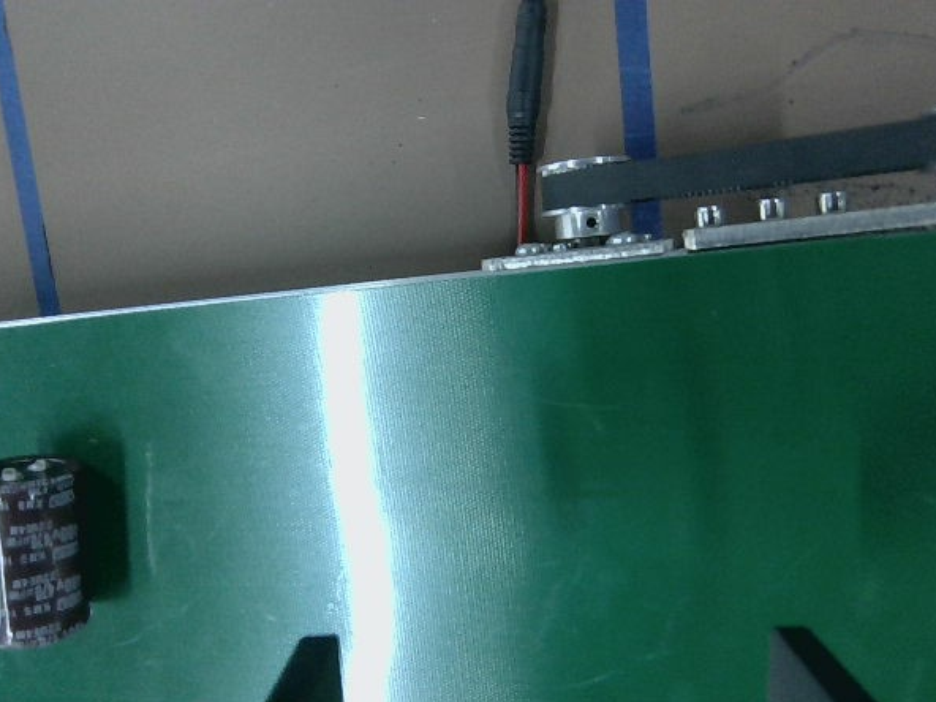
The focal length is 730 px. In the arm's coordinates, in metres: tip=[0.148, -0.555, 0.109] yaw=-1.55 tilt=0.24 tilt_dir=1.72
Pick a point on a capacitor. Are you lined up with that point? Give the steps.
Capacitor: pixel (37, 601)
Going straight down, the gripper lands at: (575, 575)
Gap right in the image ≈ -0.162 m
Gap up in the image ≈ -0.014 m
Image right, in the arm's axes = (cos(yaw), sin(yaw)) = (cos(-1.55), sin(-1.55)) = (0.021, -1.000)
Image up, in the arm's axes = (-sin(yaw), cos(yaw)) = (1.000, 0.021)
Move = gap right · image right + gap up · image up = -0.162 · (0.021, -1.000) + (-0.014) · (1.000, 0.021) = (-0.017, 0.162) m
Goal = tip + move = (0.148, -0.555) + (-0.017, 0.162) = (0.131, -0.393) m
Length of the move = √((-0.017)² + 0.162²) = 0.163 m
Lined up (within 0.02 m)? 0.163 ≥ 0.02, so no
